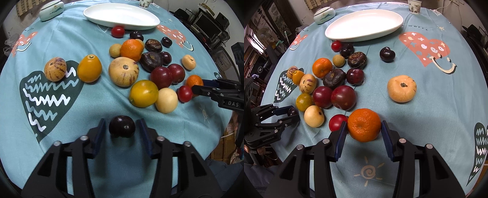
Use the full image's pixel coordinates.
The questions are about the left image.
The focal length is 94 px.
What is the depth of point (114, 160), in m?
0.103
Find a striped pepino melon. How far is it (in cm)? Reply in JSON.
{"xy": [55, 69], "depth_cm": 10.9}
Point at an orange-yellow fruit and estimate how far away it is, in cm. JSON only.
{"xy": [89, 70], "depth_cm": 11.5}
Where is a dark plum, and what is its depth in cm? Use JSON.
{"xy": [122, 128], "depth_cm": 10.3}
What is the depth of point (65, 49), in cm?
15.6
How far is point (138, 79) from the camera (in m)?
0.155
